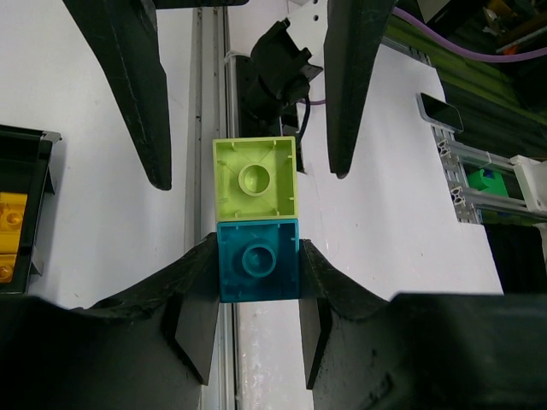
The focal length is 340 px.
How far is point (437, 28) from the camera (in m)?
3.078
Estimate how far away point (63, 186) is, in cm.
37.5
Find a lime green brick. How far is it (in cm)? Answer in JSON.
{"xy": [255, 168], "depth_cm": 13.3}
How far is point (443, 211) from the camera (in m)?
0.696
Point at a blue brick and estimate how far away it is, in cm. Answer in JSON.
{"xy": [257, 249], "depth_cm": 13.4}
